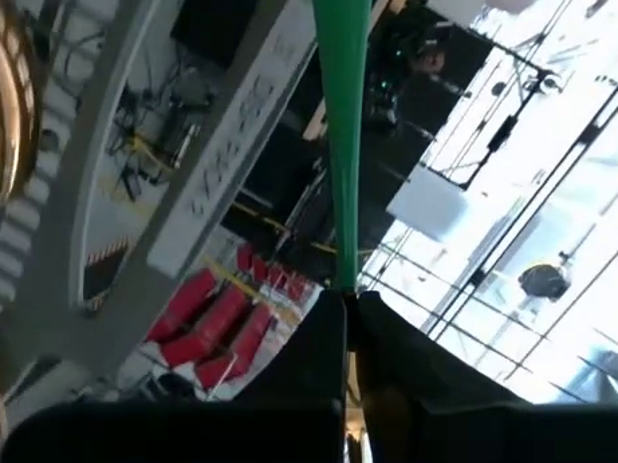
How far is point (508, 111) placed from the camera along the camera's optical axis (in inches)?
123.10

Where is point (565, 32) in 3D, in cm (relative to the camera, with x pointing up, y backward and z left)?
(136.0, -295.4, -174.9)

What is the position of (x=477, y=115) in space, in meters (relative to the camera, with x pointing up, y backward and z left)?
(0.846, -3.162, -1.232)

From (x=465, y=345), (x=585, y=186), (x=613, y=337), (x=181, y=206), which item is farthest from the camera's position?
(x=465, y=345)

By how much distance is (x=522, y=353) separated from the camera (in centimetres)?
342.5

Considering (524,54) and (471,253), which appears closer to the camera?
(524,54)

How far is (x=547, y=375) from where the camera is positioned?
3074 mm

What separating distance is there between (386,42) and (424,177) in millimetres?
1154

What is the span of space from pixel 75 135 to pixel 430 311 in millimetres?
3707

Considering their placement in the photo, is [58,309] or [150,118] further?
[150,118]

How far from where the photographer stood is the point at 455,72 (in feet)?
9.880

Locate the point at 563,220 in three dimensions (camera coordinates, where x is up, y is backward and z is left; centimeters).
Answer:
(8.4, -323.6, -190.0)

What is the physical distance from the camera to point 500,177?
128.13 inches

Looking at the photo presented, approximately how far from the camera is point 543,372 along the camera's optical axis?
3104 mm

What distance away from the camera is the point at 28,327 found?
0.166m

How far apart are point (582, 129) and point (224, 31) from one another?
256.9 centimetres

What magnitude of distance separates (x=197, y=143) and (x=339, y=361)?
97mm

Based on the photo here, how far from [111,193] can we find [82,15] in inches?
96.62

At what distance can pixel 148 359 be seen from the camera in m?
3.471

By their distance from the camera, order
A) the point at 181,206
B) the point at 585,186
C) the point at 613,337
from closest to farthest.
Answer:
1. the point at 181,206
2. the point at 613,337
3. the point at 585,186

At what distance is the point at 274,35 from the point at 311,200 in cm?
249.2

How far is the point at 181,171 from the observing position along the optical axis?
0.145 metres
